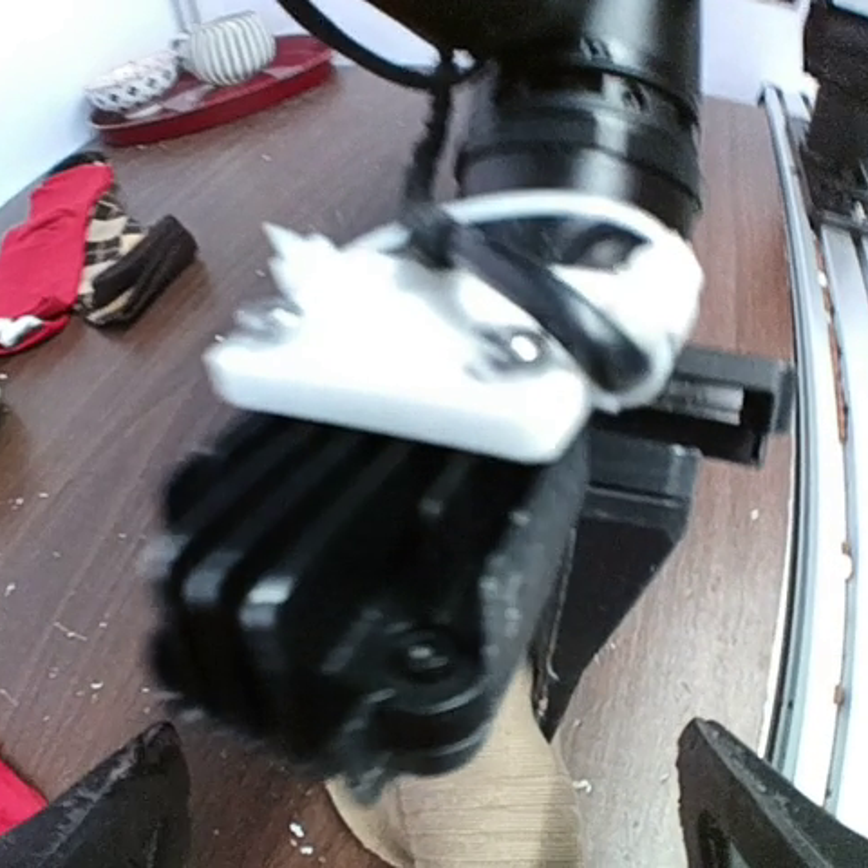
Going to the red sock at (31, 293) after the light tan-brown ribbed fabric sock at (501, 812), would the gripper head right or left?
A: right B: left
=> B
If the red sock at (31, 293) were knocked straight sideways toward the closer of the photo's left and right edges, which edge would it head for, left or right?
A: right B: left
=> B
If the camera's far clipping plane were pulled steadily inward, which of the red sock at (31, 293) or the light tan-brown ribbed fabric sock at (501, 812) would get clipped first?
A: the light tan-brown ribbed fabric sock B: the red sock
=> B
